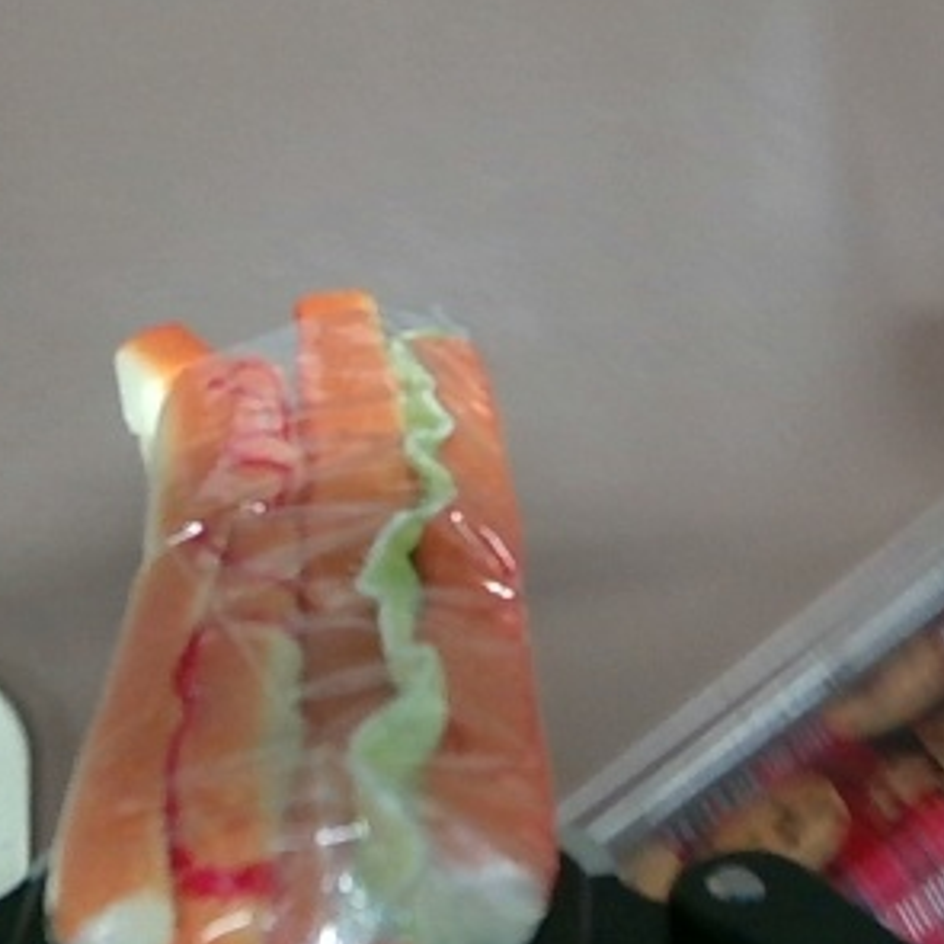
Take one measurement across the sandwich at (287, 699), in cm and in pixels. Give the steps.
Physical span ~ 4.0 cm
Opposite edges: (104, 699), (536, 699)
Span in pixels = 536 - 104 = 432 px
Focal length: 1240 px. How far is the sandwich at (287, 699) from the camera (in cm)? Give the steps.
Depth = focal length * physical span / span in pixels = 1240 * 4.0 / 432 = 11.5 cm
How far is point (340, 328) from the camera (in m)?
0.17
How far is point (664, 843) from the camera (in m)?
0.40
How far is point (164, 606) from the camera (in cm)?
12.3
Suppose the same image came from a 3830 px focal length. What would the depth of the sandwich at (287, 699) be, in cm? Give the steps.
Depth = focal length * physical span / span in pixels = 3830 * 4.0 / 432 = 35.5 cm
